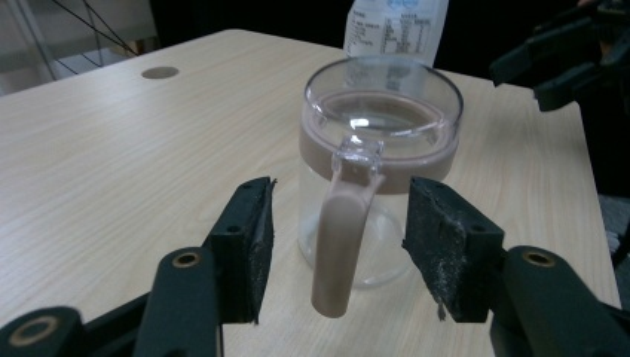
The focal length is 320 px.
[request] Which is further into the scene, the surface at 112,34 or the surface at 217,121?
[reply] surface at 112,34
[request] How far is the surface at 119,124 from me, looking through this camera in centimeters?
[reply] 33.3
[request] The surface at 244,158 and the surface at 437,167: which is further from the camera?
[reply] surface at 244,158
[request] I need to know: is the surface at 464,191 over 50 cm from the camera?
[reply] no
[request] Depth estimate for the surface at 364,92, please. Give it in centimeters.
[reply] 17.6
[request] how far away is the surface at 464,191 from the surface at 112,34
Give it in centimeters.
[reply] 166.5
